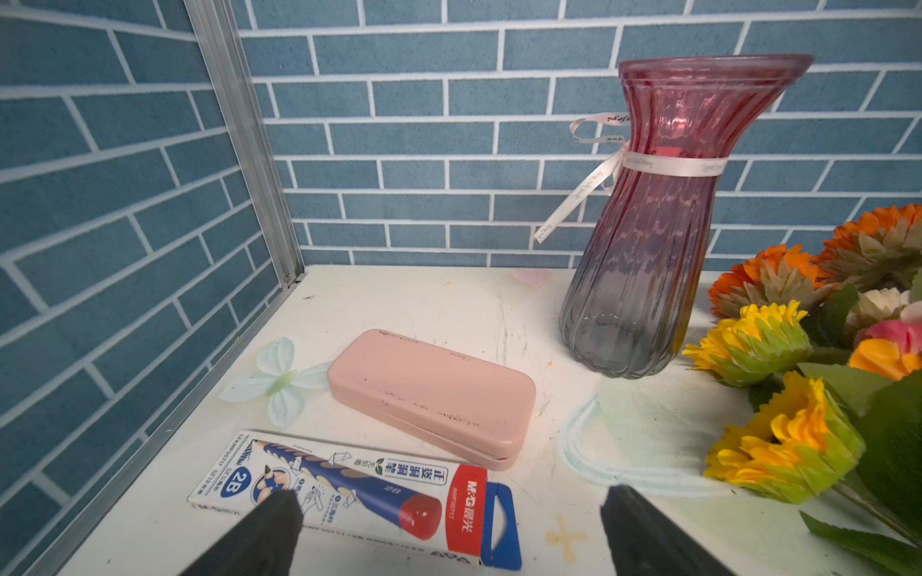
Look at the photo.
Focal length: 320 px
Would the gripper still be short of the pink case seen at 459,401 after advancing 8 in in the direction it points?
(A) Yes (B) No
B

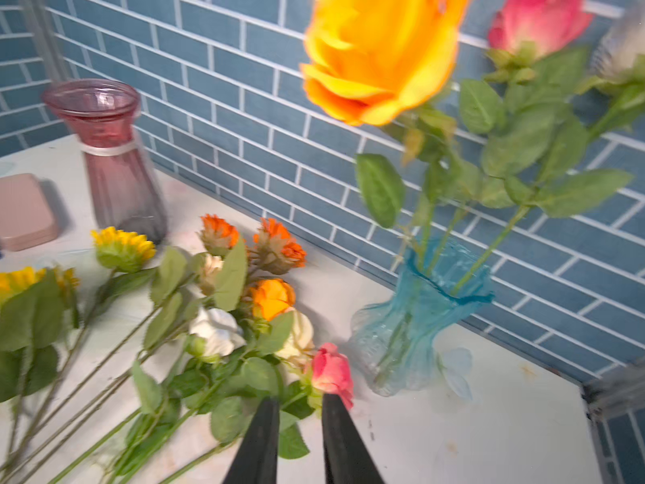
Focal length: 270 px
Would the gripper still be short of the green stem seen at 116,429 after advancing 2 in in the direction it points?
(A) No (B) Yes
B

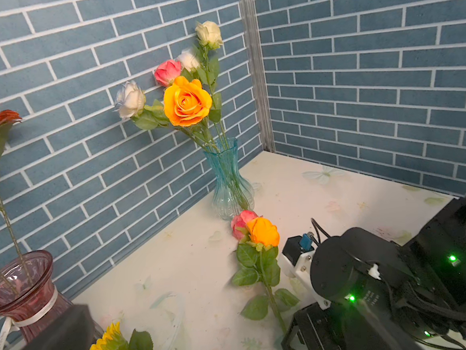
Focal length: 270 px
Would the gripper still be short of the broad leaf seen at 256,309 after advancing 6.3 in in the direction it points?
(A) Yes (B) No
A

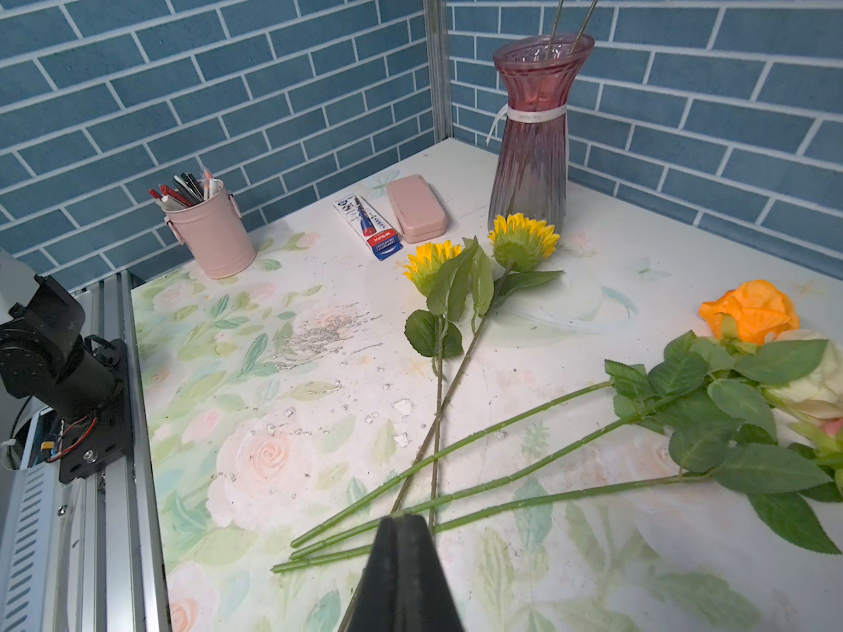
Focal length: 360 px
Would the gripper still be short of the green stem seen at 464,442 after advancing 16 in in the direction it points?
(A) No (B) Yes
A

